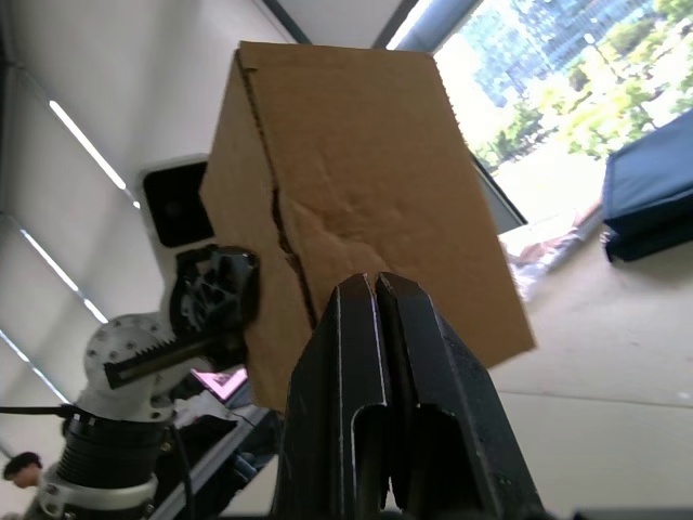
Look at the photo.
Quick one: depth of the point at 325,100? A rough figure will do. Spell it out. Twelve centimetres.
For this image, is the point at 338,170 less than 5 centimetres away from the camera? Return a boolean. False
Work out how far the point at 78,462 is from the camera's viewpoint. A rough figure will do. Spell it out. Twenty-six centimetres.
